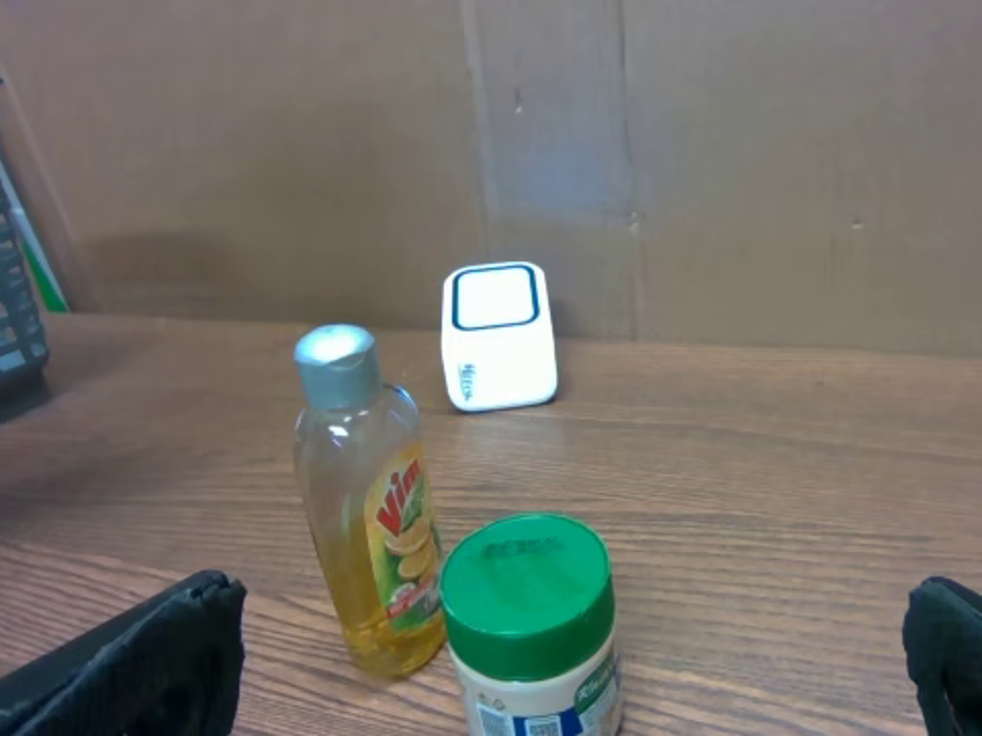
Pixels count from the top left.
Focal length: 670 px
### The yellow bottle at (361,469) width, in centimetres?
4.9 cm.

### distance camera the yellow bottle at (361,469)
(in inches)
10.6 in.

